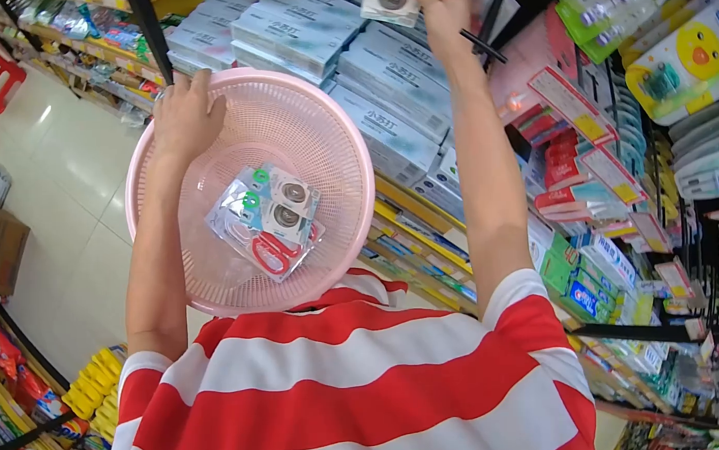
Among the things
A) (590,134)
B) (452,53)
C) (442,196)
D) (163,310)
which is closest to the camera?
(590,134)

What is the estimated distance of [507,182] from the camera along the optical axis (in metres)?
0.313

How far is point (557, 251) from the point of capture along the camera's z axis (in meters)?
0.606

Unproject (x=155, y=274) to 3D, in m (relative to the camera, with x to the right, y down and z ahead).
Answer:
(-0.205, 0.047, 0.271)

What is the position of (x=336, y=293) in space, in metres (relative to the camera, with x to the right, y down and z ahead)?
(-0.029, 0.089, 0.403)

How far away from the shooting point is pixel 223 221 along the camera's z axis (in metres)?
0.428

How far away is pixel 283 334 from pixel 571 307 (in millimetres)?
684

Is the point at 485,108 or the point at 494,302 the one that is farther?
the point at 485,108

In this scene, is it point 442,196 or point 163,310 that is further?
point 442,196

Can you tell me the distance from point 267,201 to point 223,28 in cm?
37.7

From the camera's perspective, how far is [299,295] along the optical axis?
40.2 cm

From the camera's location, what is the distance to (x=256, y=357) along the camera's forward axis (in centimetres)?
23.9

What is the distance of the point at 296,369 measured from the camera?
23.0 cm

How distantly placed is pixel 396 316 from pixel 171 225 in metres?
0.249

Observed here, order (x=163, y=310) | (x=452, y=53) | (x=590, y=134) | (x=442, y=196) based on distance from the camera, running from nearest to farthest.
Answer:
(x=590, y=134)
(x=163, y=310)
(x=452, y=53)
(x=442, y=196)

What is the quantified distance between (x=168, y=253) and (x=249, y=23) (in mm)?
378

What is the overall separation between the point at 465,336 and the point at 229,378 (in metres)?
0.203

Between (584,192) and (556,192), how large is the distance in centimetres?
5.5

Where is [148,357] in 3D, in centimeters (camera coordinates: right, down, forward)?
(-19.4, 12.1, 22.8)

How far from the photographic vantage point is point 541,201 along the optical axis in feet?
1.604

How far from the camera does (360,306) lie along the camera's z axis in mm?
330

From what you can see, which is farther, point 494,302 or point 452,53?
point 452,53

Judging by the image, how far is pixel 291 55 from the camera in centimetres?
44.3
